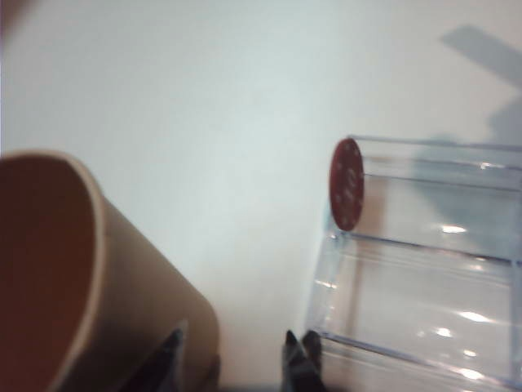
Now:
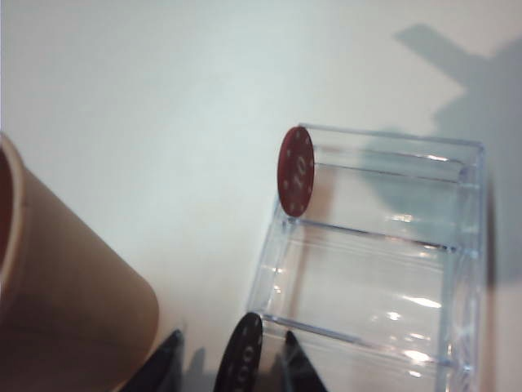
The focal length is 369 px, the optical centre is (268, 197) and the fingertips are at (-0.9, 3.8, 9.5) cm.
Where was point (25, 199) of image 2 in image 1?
[107, 229]
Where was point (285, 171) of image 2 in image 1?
[336, 185]
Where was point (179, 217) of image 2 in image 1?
[232, 232]
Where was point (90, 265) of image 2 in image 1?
[160, 285]
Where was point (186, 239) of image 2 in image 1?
[240, 254]
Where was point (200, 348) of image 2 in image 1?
[260, 365]
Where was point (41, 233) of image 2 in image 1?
[121, 260]
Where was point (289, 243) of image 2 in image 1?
[343, 258]
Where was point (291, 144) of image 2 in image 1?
[341, 157]
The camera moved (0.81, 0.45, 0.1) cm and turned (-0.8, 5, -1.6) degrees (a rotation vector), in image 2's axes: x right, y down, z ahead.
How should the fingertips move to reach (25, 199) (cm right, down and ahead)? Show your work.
Same point in image 1: (107, 229)
Lens distortion: small
With the camera's turn undone = (107, 229) rotated by (0.8, -5, 1.6) degrees = (66, 220)
Shift in x = 66 - 25 = 41 px
Pixels from centre = 66 - 268 = -202 px
Depth = (focal length * move right - pixels from centre * move ahead) / shift = (369 * 0.81 - (-202) * 0.1) / 41 = (298.89 - (-20.2)) / 41 = 319.09 / 41 = 7.8 cm
Right of the camera = (x - centre x) * depth / focal length = (25 - 268) * 7.8 / 369 = -5.1 cm
Down from the camera = (y - centre y) * depth / focal length = (199 - 197) * 7.8 / 369 = 0.0 cm
Offset = (right, down, depth) - fingertips = (-5.1, 0.0, 7.8) - (-0.9, 3.8, 9.5) = (-4.2, -3.8, -1.7) cm
Would closing now pinch that exact spot? no
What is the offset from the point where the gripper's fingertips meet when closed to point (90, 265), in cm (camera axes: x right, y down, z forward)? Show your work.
Same point in image 1: (160, 285)
Lens distortion: small
With the camera's turn undone = (160, 285) rotated by (0.8, -5, 1.6) degrees = (122, 279)
Shift in x = 122 - 90 = 32 px
Pixels from centre = 122 - 268 = -146 px
Depth = (focal length * move right - pixels from centre * move ahead) / shift = (369 * 0.81 - (-146) * 0.1) / 32 = (298.89 - (-14.6)) / 32 = 313.49 / 32 = 9.8 cm
Right of the camera = (x - centre x) * depth / focal length = (90 - 268) * 9.8 / 369 = -4.7 cm
Down from the camera = (y - centre y) * depth / focal length = (265 - 197) * 9.8 / 369 = 1.8 cm
Offset = (right, down, depth) - fingertips = (-4.7, 1.8, 9.8) - (-0.9, 3.8, 9.5) = (-3.8, -2.0, 0.3) cm
Would closing now pinch that exact spot? maybe
